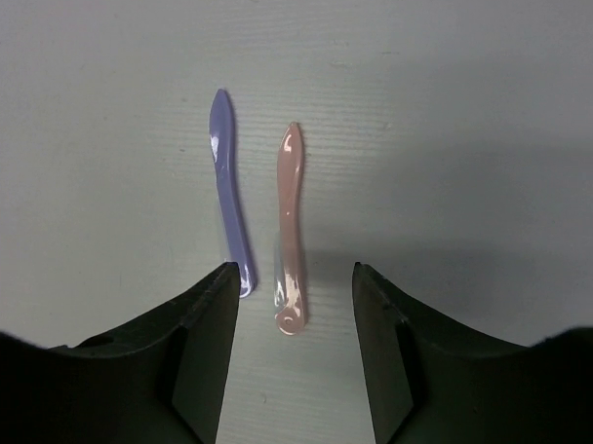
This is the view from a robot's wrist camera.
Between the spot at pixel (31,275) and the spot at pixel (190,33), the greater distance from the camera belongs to the spot at pixel (31,275).
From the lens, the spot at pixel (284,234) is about 19 cm away.
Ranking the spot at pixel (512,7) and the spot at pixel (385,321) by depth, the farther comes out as the spot at pixel (512,7).
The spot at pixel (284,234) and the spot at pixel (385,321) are 11 cm apart.
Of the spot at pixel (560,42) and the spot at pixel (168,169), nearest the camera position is the spot at pixel (560,42).
